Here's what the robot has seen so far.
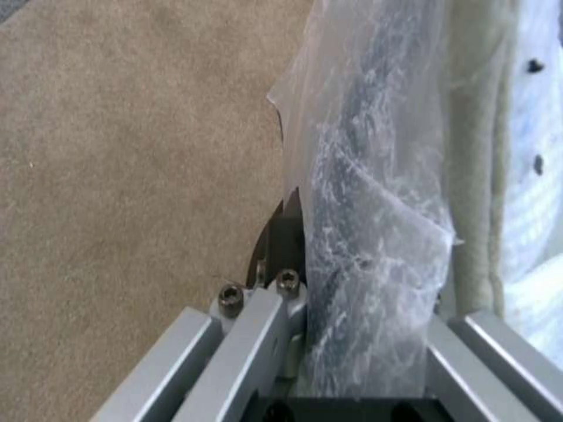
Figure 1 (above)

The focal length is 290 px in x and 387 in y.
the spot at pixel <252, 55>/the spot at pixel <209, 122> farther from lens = spot at pixel <252, 55>
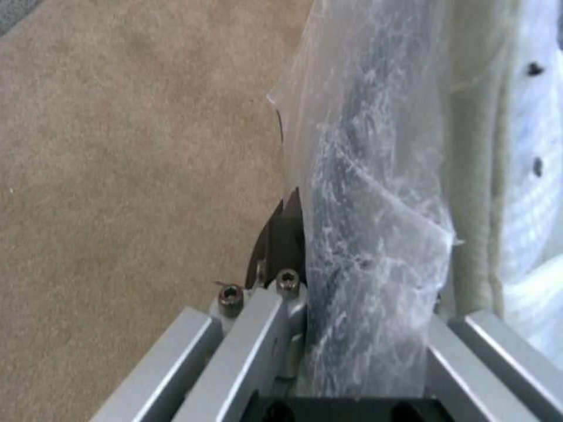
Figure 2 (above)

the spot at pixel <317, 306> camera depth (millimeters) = 102
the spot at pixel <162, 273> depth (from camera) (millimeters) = 401
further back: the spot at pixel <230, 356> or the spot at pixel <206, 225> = spot at pixel <206, 225>
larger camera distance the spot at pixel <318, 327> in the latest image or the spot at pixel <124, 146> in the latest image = spot at pixel <124, 146> in the latest image
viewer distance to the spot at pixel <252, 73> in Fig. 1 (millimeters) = 530
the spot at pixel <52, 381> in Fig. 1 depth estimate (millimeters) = 294
